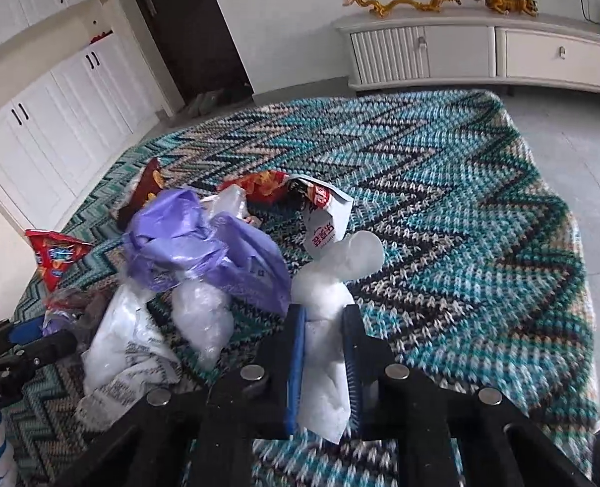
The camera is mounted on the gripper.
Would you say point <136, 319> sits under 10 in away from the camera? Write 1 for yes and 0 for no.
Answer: 1
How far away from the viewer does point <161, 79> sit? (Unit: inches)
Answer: 81.0 in or so.
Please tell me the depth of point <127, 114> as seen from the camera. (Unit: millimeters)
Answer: Approximately 1935 mm.
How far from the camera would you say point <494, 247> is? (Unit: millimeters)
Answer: I'd estimate 138 mm.
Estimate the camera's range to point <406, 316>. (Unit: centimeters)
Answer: Depth: 13.7 cm.
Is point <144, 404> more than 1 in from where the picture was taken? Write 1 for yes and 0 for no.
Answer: 1
